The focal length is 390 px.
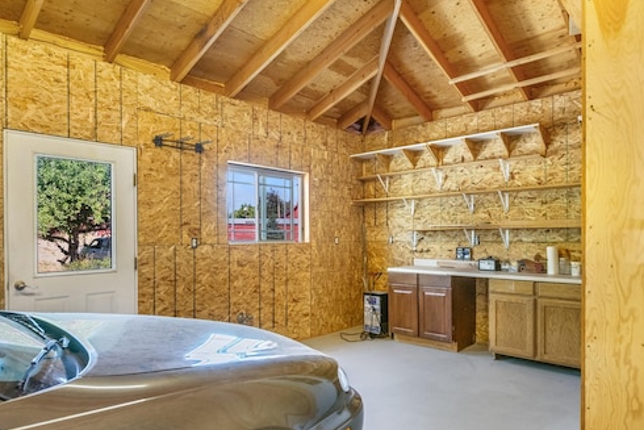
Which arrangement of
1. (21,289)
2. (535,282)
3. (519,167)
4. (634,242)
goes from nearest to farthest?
(634,242)
(21,289)
(535,282)
(519,167)

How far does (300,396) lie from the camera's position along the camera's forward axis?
1.29 metres

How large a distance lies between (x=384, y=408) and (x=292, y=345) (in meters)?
1.66

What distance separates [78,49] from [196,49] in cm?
98

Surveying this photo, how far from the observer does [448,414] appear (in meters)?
2.75

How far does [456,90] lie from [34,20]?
423cm

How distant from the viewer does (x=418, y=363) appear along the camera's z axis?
12.9 ft

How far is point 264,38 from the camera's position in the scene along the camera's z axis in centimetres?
390

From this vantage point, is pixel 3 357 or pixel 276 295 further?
pixel 276 295

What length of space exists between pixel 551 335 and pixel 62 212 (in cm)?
455

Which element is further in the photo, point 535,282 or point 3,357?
point 535,282

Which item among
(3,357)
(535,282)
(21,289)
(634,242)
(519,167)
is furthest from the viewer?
(519,167)

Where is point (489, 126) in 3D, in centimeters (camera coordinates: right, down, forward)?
(208, -108, 485)

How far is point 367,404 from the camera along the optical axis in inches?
115

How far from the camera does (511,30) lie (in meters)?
3.90

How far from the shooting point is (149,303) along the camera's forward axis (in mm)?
3599

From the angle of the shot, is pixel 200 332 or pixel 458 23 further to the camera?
pixel 458 23

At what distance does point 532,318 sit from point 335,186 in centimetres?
296

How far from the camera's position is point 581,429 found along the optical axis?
5.29 ft

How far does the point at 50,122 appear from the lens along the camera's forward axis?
10.4ft

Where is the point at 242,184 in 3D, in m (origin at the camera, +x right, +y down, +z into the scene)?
(-0.94, -0.35, 4.59)

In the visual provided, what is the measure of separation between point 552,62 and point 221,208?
3.88m

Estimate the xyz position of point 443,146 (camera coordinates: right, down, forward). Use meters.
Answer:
(1.61, -0.89, 5.17)
